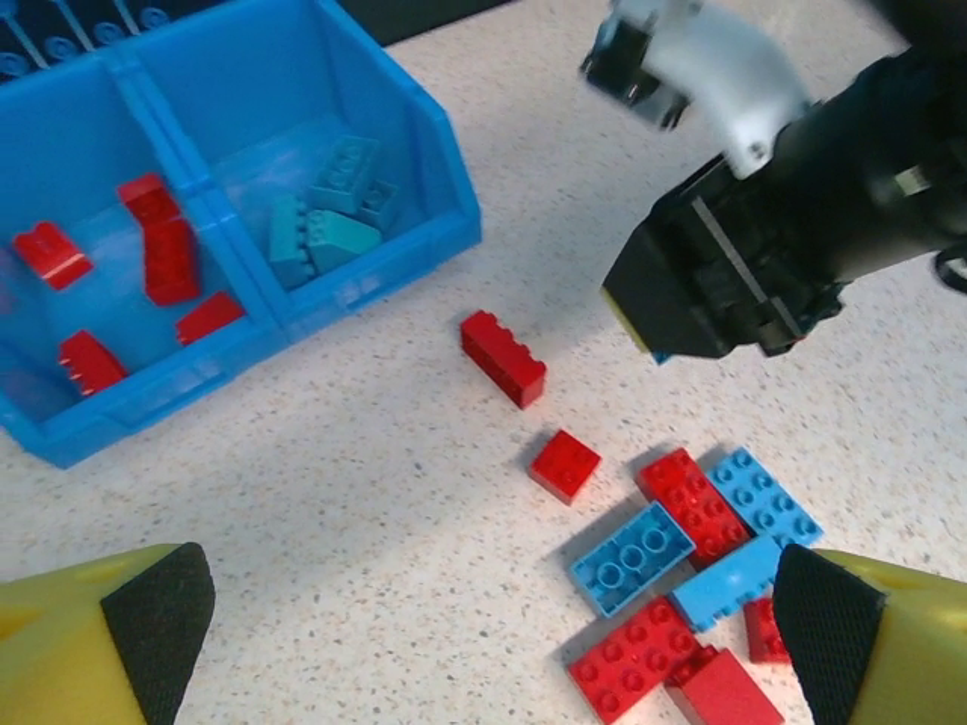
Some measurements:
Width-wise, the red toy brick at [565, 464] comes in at 3 cm.
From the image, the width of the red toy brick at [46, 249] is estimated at 3 cm.
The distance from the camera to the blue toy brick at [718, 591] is 30 cm.
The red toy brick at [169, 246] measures 3 cm across.
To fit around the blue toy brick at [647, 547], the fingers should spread 3 cm.
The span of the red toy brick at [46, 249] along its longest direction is 5 cm.
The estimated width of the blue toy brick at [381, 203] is 3 cm.
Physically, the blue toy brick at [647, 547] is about 6 cm in length.
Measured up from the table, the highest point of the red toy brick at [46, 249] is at 3 cm.
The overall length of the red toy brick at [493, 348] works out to 7 cm.
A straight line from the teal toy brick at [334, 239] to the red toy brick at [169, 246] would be 13 cm long.
